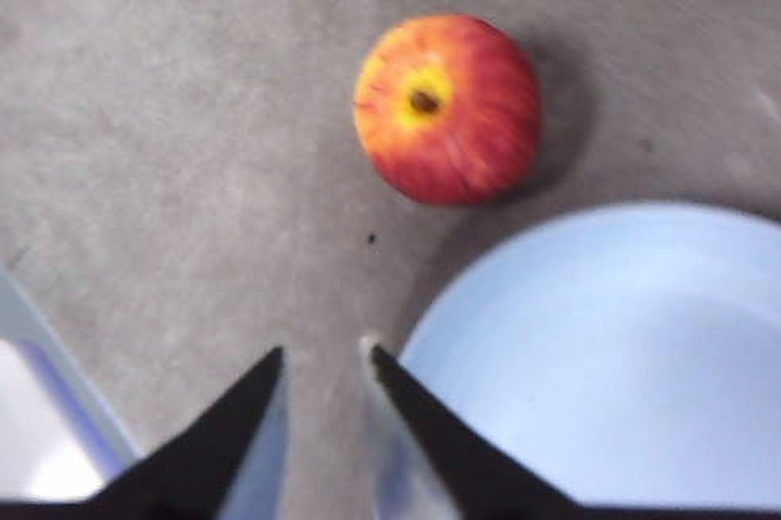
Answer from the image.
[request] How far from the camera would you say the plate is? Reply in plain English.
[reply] That's 0.272 meters.
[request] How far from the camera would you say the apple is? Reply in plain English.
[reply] That's 0.259 meters.
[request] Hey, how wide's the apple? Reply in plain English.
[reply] 0.071 meters wide.
